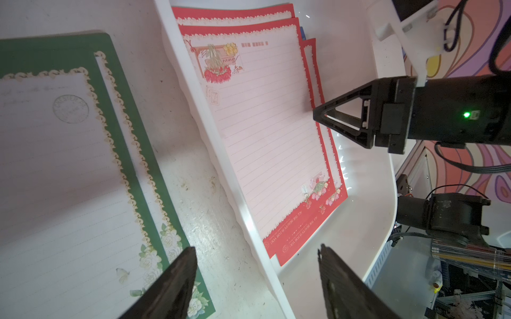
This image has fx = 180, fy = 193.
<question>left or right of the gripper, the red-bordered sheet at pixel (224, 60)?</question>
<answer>Left.</answer>
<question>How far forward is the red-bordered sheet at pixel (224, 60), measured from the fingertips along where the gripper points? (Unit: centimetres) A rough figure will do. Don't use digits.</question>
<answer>Fifteen centimetres.</answer>
